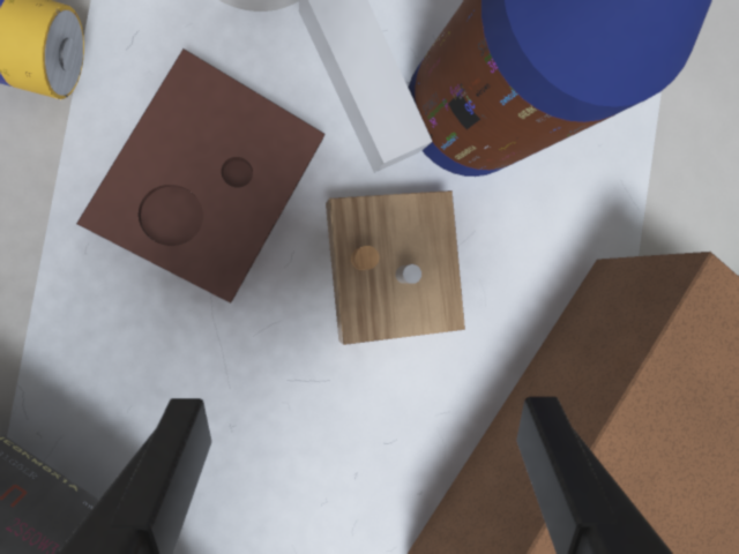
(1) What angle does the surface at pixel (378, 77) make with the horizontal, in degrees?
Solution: 0 deg
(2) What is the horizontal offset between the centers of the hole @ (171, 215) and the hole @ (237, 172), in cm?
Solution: 3 cm
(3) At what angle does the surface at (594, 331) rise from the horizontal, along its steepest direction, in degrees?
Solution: 90 deg
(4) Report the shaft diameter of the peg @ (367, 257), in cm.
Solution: 1 cm
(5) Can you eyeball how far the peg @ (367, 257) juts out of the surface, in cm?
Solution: 1 cm
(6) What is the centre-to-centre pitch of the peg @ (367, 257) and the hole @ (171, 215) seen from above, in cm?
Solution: 8 cm
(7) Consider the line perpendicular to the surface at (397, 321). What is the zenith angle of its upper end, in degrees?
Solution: 0 deg
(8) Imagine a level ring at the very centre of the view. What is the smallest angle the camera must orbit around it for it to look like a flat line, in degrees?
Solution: 78 deg
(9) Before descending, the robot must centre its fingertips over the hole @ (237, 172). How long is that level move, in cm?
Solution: 9 cm
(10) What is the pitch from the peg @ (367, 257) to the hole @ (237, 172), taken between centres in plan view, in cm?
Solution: 6 cm
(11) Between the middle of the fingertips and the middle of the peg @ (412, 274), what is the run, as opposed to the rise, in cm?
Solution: 5 cm
